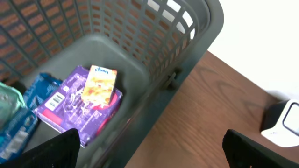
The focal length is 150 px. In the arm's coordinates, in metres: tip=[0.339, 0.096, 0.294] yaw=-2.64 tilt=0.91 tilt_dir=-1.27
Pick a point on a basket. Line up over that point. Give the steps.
Basket: pixel (201, 32)
Spot straight below the gripper: (138, 141)
Error right in the picture ≈ 0.079 m
Error up in the picture ≈ 0.137 m
Picture right, in the arm's axes = (cos(yaw), sin(yaw)) = (cos(-2.64), sin(-2.64)) = (-0.877, -0.481)
Picture up, in the arm's axes = (-sin(yaw), cos(yaw)) = (0.481, -0.877)
Move = error right × picture right + error up × picture up = 0.079 × (-0.877, -0.481) + 0.137 × (0.481, -0.877) = (-0.003, -0.158) m
Goal = tip + move = (0.339, 0.096) + (-0.003, -0.158) = (0.336, -0.062) m
Length of the move = √((-0.003)² + (-0.158)²) = 0.158 m
Already lined up (within 0.02 m)? 0.158 ≥ 0.02, so no
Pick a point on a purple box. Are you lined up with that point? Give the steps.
Purple box: pixel (70, 114)
Spot straight below the gripper: (138, 141)
Error right in the picture ≈ -0.100 m
Error up in the picture ≈ 0.057 m
Picture right, in the arm's axes = (cos(yaw), sin(yaw)) = (cos(-2.64), sin(-2.64)) = (-0.877, -0.481)
Picture up, in the arm's axes = (-sin(yaw), cos(yaw)) = (0.481, -0.877)
Move = error right × picture right + error up × picture up = -0.100 × (-0.877, -0.481) + 0.057 × (0.481, -0.877) = (0.115, -0.002) m
Goal = tip + move = (0.339, 0.096) + (0.115, -0.002) = (0.454, 0.094) m
Length of the move = √(0.115² + (-0.002)²) = 0.115 m
Lined up (within 0.02 m)? 0.115 ≥ 0.02, so no
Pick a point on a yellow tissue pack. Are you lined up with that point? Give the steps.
Yellow tissue pack: pixel (100, 86)
Spot straight below the gripper: (138, 141)
Error right in the picture ≈ -0.051 m
Error up in the picture ≈ 0.111 m
Picture right, in the arm's axes = (cos(yaw), sin(yaw)) = (cos(-2.64), sin(-2.64)) = (-0.877, -0.481)
Picture up, in the arm's axes = (-sin(yaw), cos(yaw)) = (0.481, -0.877)
Move = error right × picture right + error up × picture up = -0.051 × (-0.877, -0.481) + 0.111 × (0.481, -0.877) = (0.098, -0.073) m
Goal = tip + move = (0.339, 0.096) + (0.098, -0.073) = (0.437, 0.023) m
Length of the move = √(0.098² + (-0.073)²) = 0.122 m
Lined up (within 0.02 m)? 0.122 ≥ 0.02, so no
